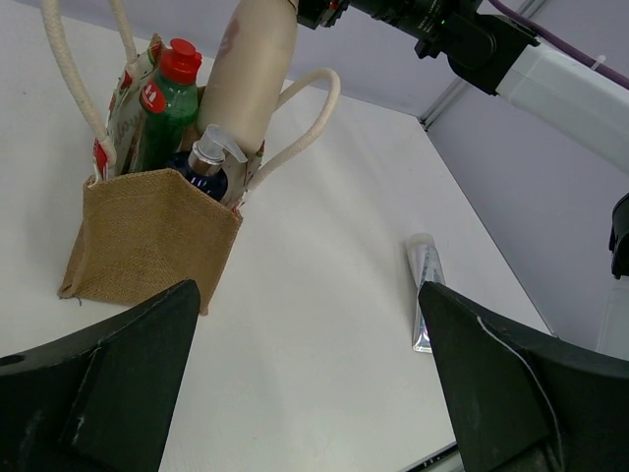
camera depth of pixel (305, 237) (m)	0.552
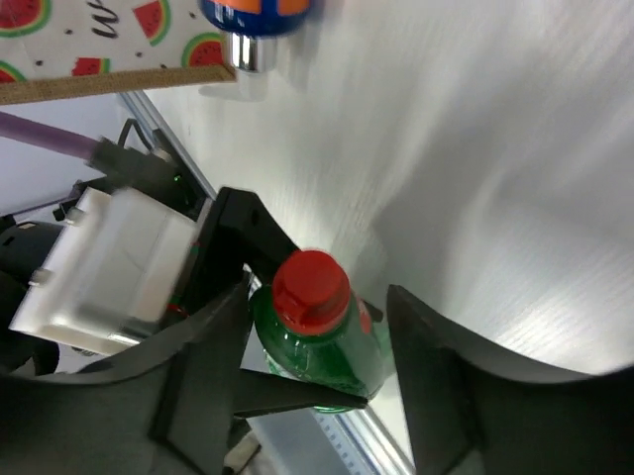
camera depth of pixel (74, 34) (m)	0.248
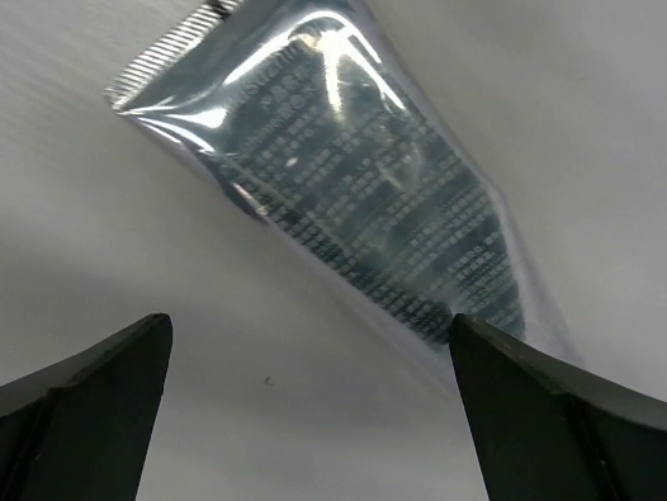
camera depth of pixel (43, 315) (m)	0.180
